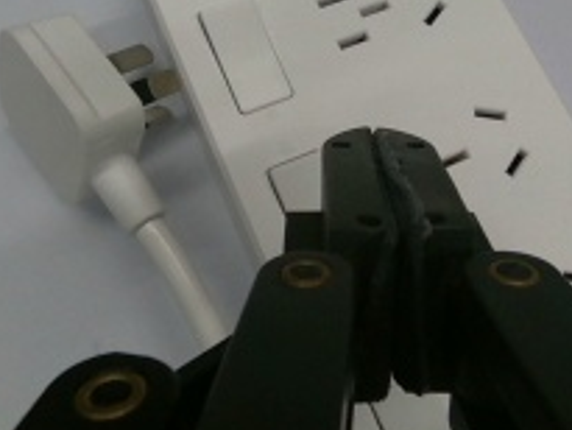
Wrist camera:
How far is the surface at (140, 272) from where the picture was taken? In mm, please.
159 mm.
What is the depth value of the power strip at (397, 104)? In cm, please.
14.6 cm.
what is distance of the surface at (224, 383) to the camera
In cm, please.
5.8 cm.
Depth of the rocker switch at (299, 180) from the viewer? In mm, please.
140 mm.
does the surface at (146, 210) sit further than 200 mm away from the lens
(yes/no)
No.
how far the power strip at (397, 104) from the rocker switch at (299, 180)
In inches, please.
1.2 in.
